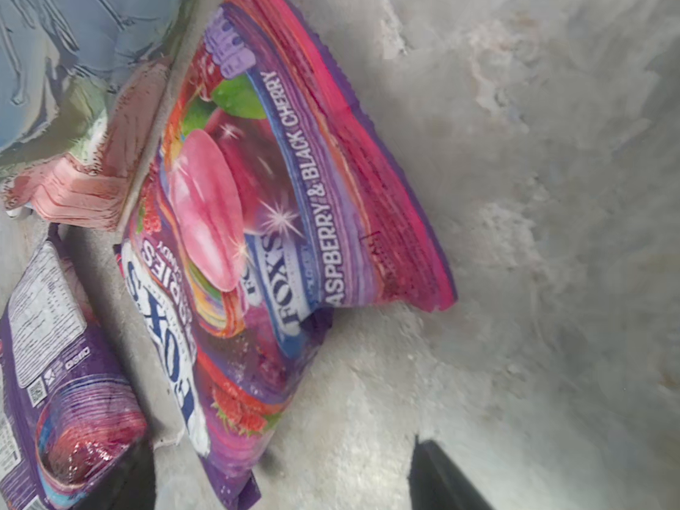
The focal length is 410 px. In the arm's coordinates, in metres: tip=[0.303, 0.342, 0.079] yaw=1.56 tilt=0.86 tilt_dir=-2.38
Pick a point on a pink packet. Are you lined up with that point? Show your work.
Pink packet: at (267, 218)
Where the gripper would land if lowered vertically: (279, 465)
Gap right in the image: about -0.012 m
Gap up in the image: about 0.056 m
Image right, in the arm's axes = (cos(yaw), sin(yaw)) = (cos(1.56), sin(1.56)) = (0.011, 1.000)
Image up, in the arm's axes = (-sin(yaw), cos(yaw)) = (-1.000, 0.011)
Move = gap right * image right + gap up * image up = -0.012 * (0.011, 1.000) + 0.056 * (-1.000, 0.011) = (-0.056, -0.011) m
Target = tip + move = (0.303, 0.342) + (-0.056, -0.011) = (0.247, 0.331) m
Distance to move = sqrt((-0.056)^2 + (-0.011)^2) = 0.057 m
Lined up (within 0.02 m)? 0.057 >= 0.02, so no
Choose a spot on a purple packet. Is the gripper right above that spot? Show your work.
Purple packet: at (59, 365)
Where the gripper would land if lowered vertically: (279, 465)
Gap right in the image: about -0.181 m
Gap up in the image: about -0.005 m, ignoring height (the point only appears above the landing spot because of the viewpoint)
Image right, in the arm's axes = (cos(yaw), sin(yaw)) = (cos(1.56), sin(1.56)) = (0.011, 1.000)
Image up, in the arm's axes = (-sin(yaw), cos(yaw)) = (-1.000, 0.011)
Move = gap right * image right + gap up * image up = -0.181 * (0.011, 1.000) + (-0.005) * (-1.000, 0.011) = (0.003, -0.181) m
Target = tip + move = (0.303, 0.342) + (0.003, -0.181) = (0.306, 0.161) m
Distance to move = sqrt(0.003^2 + (-0.181)^2) = 0.181 m
Lined up (within 0.02 m)? 0.181 >= 0.02, so no
